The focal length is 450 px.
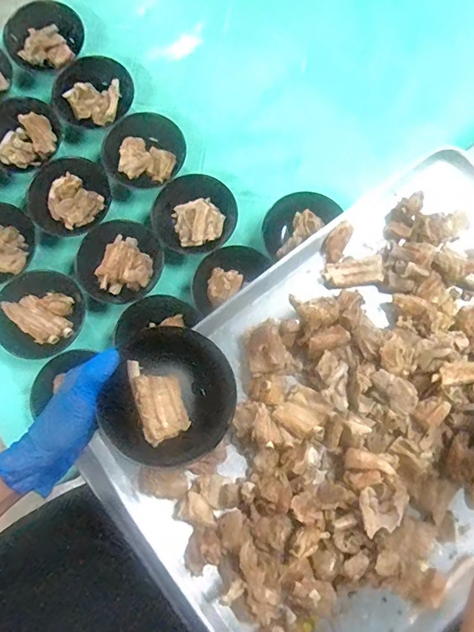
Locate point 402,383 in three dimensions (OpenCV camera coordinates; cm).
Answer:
(19.9, 8.0, 53.3)

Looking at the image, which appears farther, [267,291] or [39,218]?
[39,218]

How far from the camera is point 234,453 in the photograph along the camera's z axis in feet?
1.909

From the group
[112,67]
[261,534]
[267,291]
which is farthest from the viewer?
[112,67]

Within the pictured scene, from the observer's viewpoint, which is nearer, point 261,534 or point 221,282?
point 261,534

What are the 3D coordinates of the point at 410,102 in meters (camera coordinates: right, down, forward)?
(0.313, -0.386, 0.799)

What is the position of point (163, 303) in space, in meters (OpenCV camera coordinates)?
(-0.123, -0.021, 0.739)

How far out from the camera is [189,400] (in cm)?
49.6

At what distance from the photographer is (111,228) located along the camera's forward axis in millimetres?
746

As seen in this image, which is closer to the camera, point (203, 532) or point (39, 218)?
point (203, 532)

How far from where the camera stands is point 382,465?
53.8 cm

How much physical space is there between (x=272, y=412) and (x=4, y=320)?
1.494ft

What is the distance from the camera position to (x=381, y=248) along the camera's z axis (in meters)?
0.631

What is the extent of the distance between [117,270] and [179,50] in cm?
46.7

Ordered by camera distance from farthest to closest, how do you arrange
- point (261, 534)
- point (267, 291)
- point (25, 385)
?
point (25, 385) → point (267, 291) → point (261, 534)

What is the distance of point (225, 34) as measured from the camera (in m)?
0.866

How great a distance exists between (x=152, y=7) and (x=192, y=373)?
2.518 ft

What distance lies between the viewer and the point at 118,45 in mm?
829

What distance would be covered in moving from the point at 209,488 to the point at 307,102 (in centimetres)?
68.6

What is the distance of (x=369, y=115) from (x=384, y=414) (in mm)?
554

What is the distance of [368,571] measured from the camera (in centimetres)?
52.7

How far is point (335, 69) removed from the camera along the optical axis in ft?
2.717

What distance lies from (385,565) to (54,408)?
405 mm
